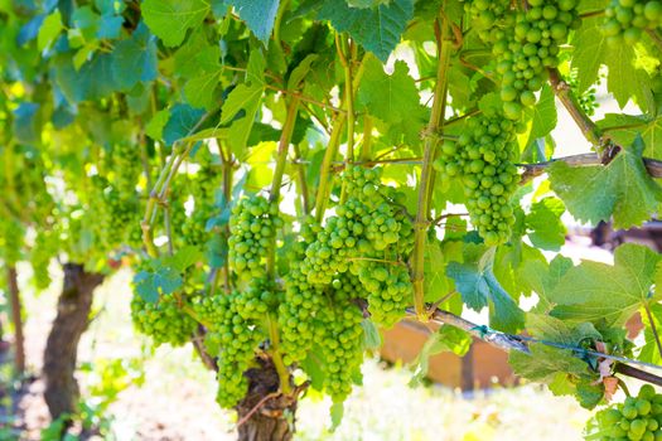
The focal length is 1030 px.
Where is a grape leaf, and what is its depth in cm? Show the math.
Position in the image: (245, 103)
Edges: (232, 150), (260, 51)
Apparent size = √((260 - 232)² + (150 - 51)²) = 103 px
True size ≈ 11.4 cm
Depth = focal length × true size / apparent size = 1030 × 11.4 / 103 = 114.0 cm
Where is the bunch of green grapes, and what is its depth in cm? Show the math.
Position in the image: (484, 173)
Edges: (477, 116), (494, 245)
Apparent size = √((494 - 477)² + (245 - 116)²) = 130 px
True size ≈ 11.8 cm
Depth = focal length × true size / apparent size = 1030 × 11.8 / 130 = 93.5 cm
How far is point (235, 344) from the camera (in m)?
1.212
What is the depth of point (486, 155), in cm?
92.6
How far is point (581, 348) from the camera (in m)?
0.955
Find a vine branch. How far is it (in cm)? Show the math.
Position in the image: (429, 169)
Edges: (419, 318), (444, 20)
Apparent size = √((444 - 419)² + (318 - 20)²) = 299 px
True size ≈ 29.7 cm
Depth = focal length × true size / apparent size = 1030 × 29.7 / 299 = 102.3 cm
